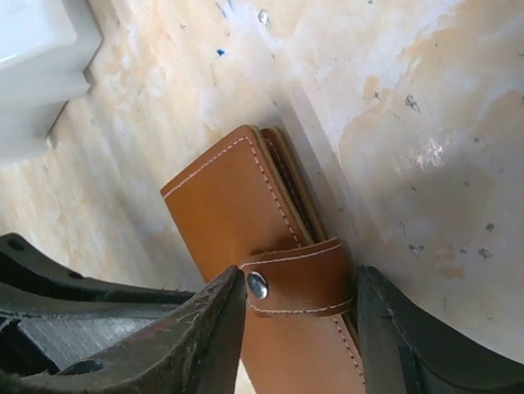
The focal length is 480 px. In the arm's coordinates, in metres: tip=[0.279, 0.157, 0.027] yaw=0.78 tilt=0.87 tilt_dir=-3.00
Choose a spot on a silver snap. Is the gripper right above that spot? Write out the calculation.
Silver snap: pixel (258, 286)
Spot straight below the gripper: (302, 273)
Gap right in the picture ≈ -0.015 m
Gap up in the picture ≈ -0.008 m
Picture right, in the arm's axes = (cos(yaw), sin(yaw)) = (cos(0.78), sin(0.78)) = (0.711, 0.703)
Picture up, in the arm's axes = (-sin(yaw), cos(yaw)) = (-0.703, 0.711)
Move = gap right · picture right + gap up · picture up = -0.015 · (0.711, 0.703) + (-0.008) · (-0.703, 0.711) = (-0.005, -0.016) m
Goal = tip + move = (0.279, 0.157) + (-0.005, -0.016) = (0.274, 0.141) m
Length of the move = √((-0.005)² + (-0.016)²) = 0.017 m
Lined up (within 0.02 m)? 0.017 < 0.02, so yes
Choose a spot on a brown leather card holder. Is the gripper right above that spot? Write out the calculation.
Brown leather card holder: pixel (238, 201)
Spot straight below the gripper: (302, 273)
Gap right in the picture ≈ -0.028 m
Gap up in the picture ≈ 0.017 m
Picture right, in the arm's axes = (cos(yaw), sin(yaw)) = (cos(0.78), sin(0.78)) = (0.711, 0.703)
Picture up, in the arm's axes = (-sin(yaw), cos(yaw)) = (-0.703, 0.711)
Move = gap right · picture right + gap up · picture up = -0.028 · (0.711, 0.703) + 0.017 · (-0.703, 0.711) = (-0.032, -0.008) m
Goal = tip + move = (0.279, 0.157) + (-0.032, -0.008) = (0.247, 0.149) m
Length of the move = √((-0.032)² + (-0.008)²) = 0.033 m
Lined up (within 0.02 m)? 0.033 ≥ 0.02, so no
